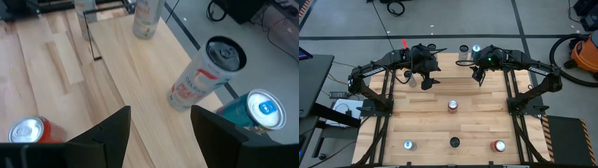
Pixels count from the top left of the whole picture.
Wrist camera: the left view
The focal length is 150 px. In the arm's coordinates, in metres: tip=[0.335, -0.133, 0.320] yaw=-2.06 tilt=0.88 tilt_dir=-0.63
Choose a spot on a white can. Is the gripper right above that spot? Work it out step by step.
White can: at (205, 74)
Spot straight below the gripper: (131, 153)
Gap right in the picture ≈ 0.073 m
Gap up in the picture ≈ 0.072 m
Picture right, in the arm's axes = (cos(yaw), sin(yaw)) = (cos(-2.06), sin(-2.06)) = (-0.470, -0.883)
Picture up, in the arm's axes = (-sin(yaw), cos(yaw)) = (0.883, -0.470)
Move = gap right · picture right + gap up · picture up = 0.073 · (-0.470, -0.883) + 0.072 · (0.883, -0.470) = (0.029, -0.098) m
New position = tip + move = (0.335, -0.133) + (0.029, -0.098) = (0.364, -0.231) m
Distance to move = √(0.029² + (-0.098)²) = 0.102 m
Lined up (within 0.02 m)? 0.102 ≥ 0.02, so no
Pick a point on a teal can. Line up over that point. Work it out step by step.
Teal can: at (254, 112)
Spot straight below the gripper: (131, 153)
Gap right in the picture ≈ 0.131 m
Gap up in the picture ≈ 0.024 m
Picture right, in the arm's axes = (cos(yaw), sin(yaw)) = (cos(-2.06), sin(-2.06)) = (-0.470, -0.883)
Picture up, in the arm's axes = (-sin(yaw), cos(yaw)) = (0.883, -0.470)
Move = gap right · picture right + gap up · picture up = 0.131 · (-0.470, -0.883) + 0.024 · (0.883, -0.470) = (-0.040, -0.127) m
New position = tip + move = (0.335, -0.133) + (-0.040, -0.127) = (0.295, -0.260) m
Distance to move = √((-0.040)² + (-0.127)²) = 0.133 m
Lined up to begin with (within 0.02 m)? 0.133 ≥ 0.02, so no
